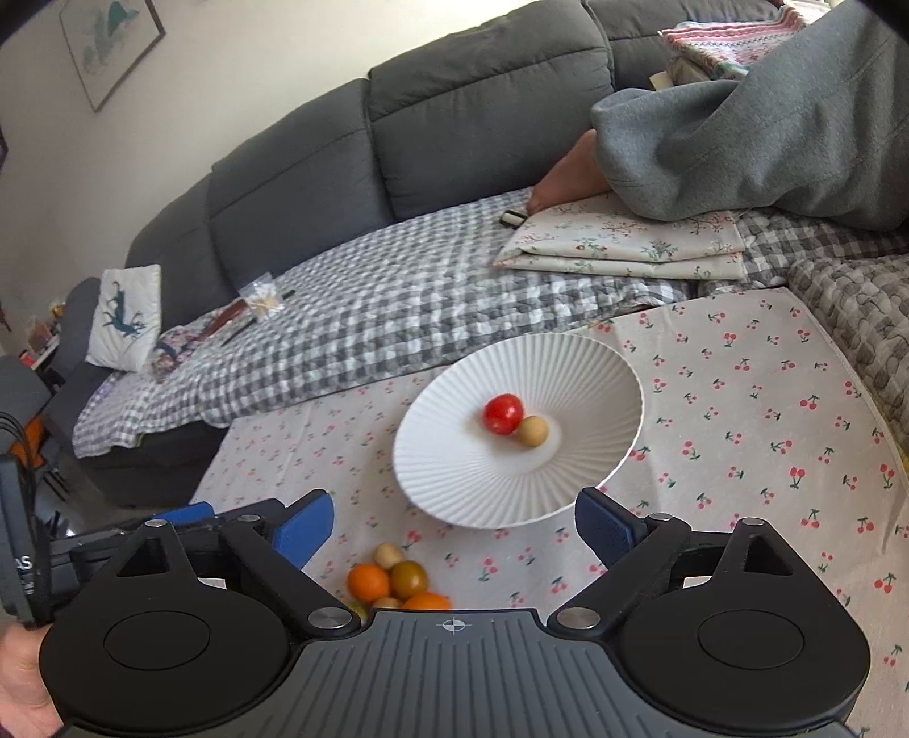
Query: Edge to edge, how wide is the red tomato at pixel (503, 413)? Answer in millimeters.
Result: Roughly 36mm.
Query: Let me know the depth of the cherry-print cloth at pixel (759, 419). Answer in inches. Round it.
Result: Roughly 11in.
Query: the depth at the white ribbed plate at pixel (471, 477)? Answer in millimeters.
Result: Roughly 353mm.
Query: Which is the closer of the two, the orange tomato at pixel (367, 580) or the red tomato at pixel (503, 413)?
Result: The orange tomato.
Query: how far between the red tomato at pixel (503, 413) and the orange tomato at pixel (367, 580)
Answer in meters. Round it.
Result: Roughly 0.18m.
